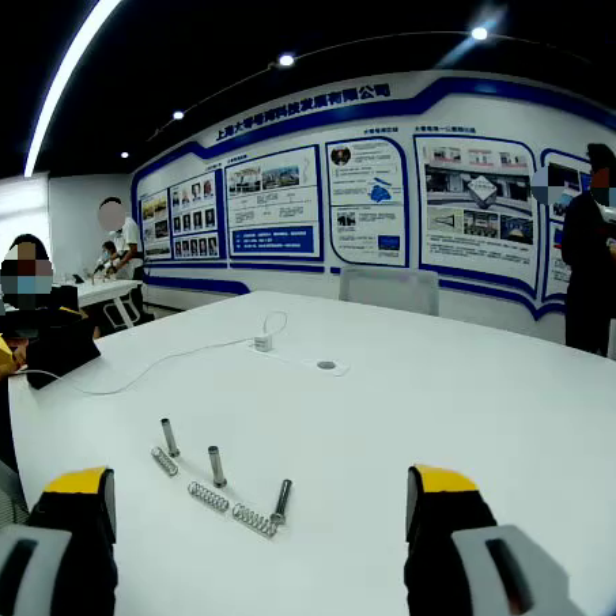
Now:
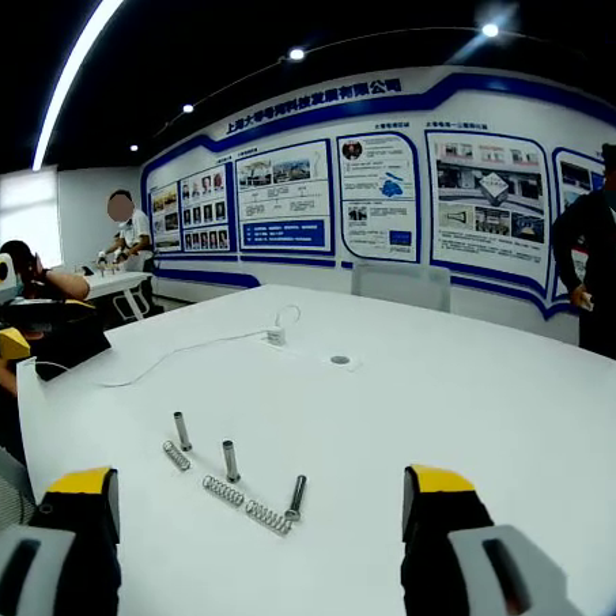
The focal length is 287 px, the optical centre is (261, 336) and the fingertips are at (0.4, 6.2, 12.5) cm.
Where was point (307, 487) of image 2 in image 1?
[292, 491]
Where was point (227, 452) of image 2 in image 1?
[213, 457]
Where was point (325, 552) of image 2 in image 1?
[312, 554]
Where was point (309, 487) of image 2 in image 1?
[294, 490]
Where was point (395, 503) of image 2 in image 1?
[393, 505]
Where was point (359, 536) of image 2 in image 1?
[347, 538]
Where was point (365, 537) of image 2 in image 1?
[352, 539]
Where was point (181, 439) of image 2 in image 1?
[169, 446]
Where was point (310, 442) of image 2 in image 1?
[297, 447]
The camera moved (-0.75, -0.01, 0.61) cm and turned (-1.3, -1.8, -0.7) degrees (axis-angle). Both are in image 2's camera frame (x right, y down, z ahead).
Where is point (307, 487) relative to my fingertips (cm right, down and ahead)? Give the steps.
In image 1: (292, 491)
Lens distortion: too large to triangulate
Estimated depth ≈ 29.1 cm
Right of the camera ≈ 5.2 cm
Down from the camera ≈ 17.1 cm
From the fingertips = (right, down, depth) - fingertips = (5.2, 17.1, 29.1) - (0.4, 6.2, 12.5) = (4.8, 10.9, 16.6) cm
Would closing now pinch that exact spot? no
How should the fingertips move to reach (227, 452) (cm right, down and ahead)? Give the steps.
In image 1: (213, 457)
Lens distortion: small
Without the rotation = (213, 457) rotated by (1.3, 1.8, 0.7) degrees = (221, 448)
Disparity in x = 221 - 227 = -6 px, too small to triangulate
Estimated depth ≈ 28.9 cm
Right of the camera ≈ -3.6 cm
Down from the camera ≈ 12.4 cm
From the fingertips = (right, down, depth) - fingertips = (-3.6, 12.4, 28.9) - (0.4, 6.2, 12.5) = (-4.0, 6.2, 16.4) cm
Would closing now pinch that exact spot? no
